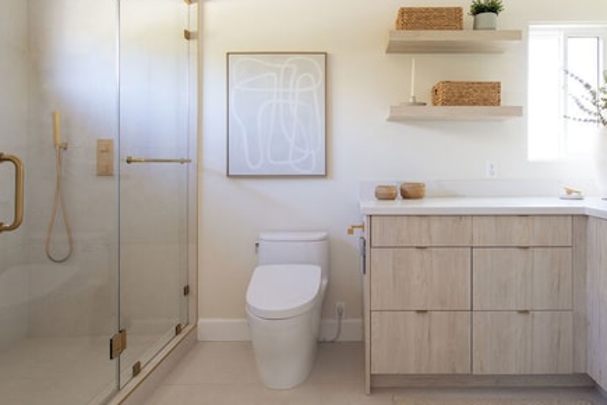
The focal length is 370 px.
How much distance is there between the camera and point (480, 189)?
224 cm

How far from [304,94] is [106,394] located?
70.9 inches

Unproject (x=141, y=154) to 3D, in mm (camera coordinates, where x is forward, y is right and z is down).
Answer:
(2116, -843, -272)

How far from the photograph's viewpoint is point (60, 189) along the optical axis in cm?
185

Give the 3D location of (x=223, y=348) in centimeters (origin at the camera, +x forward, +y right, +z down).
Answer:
(247, -46, 88)

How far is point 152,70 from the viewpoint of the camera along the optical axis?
2132 millimetres

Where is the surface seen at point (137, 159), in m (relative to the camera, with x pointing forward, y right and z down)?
(2.09, -0.85, -0.24)

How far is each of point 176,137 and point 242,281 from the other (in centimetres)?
99

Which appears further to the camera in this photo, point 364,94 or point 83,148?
point 364,94

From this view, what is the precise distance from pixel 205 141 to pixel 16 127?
3.18 feet

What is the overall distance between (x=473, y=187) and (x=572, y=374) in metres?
1.10

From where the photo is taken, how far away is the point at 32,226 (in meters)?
1.82

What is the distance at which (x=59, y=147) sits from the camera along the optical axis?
5.94 feet

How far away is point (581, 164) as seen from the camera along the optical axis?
2124 millimetres

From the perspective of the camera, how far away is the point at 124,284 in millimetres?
2070

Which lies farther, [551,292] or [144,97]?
[144,97]

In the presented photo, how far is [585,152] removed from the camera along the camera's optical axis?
7.12 ft

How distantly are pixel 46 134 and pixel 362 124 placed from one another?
159 cm

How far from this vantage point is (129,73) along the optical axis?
1979 millimetres

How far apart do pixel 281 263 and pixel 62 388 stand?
1.08 meters

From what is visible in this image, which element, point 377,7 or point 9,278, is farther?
point 377,7
